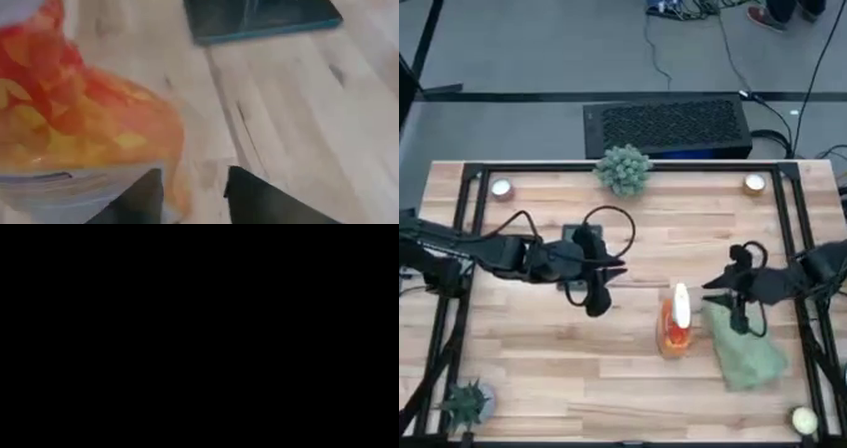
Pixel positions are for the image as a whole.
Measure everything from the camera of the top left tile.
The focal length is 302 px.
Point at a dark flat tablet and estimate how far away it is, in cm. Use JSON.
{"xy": [261, 8], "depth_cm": 39.8}
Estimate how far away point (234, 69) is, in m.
0.35
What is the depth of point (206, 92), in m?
0.33
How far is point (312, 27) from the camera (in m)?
0.38
